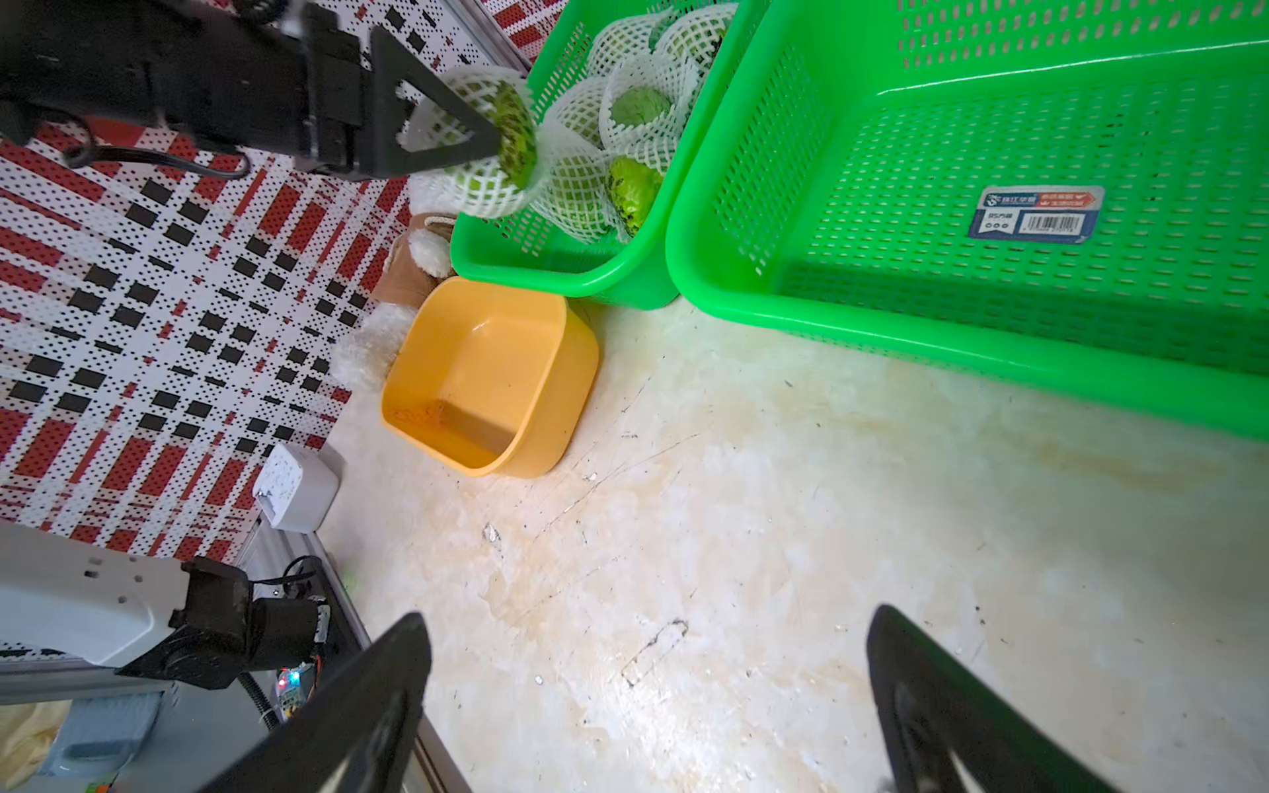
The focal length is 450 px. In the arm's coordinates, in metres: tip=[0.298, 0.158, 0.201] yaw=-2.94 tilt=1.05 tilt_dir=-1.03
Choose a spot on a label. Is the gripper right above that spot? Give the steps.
Label: pixel (1051, 213)
Where the gripper would land: (820, 648)
Offset right in the picture ≈ 0.164 m
Offset up in the picture ≈ 0.202 m
Picture right, in the arm's axes = (cos(yaw), sin(yaw)) = (cos(-2.94), sin(-2.94)) = (-0.980, -0.200)
Picture up, in the arm's axes = (-sin(yaw), cos(yaw)) = (0.200, -0.980)
Move = offset right × picture right + offset up × picture up = 0.164 × (-0.980, -0.200) + 0.202 × (0.200, -0.980) = (-0.120, -0.231) m
Goal = tip + move = (0.298, 0.158) + (-0.120, -0.231) = (0.178, -0.073) m
Distance to move = √((-0.120)² + (-0.231)²) = 0.260 m
Lined up (within 0.02 m)? 0.260 ≥ 0.02, so no
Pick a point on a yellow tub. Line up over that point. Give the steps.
Yellow tub: pixel (491, 378)
Where the gripper would land: (820, 648)
Offset right in the picture ≈ -0.298 m
Offset up in the picture ≈ 0.240 m
Picture right, in the arm's axes = (cos(yaw), sin(yaw)) = (cos(-2.94), sin(-2.94)) = (-0.980, -0.200)
Picture up, in the arm's axes = (-sin(yaw), cos(yaw)) = (0.200, -0.980)
Move = offset right × picture right + offset up × picture up = -0.298 × (-0.980, -0.200) + 0.240 × (0.200, -0.980) = (0.340, -0.176) m
Goal = tip + move = (0.298, 0.158) + (0.340, -0.176) = (0.638, -0.018) m
Distance to move = √(0.340² + (-0.176)²) = 0.383 m
Lined up already (within 0.02 m)? 0.383 ≥ 0.02, so no
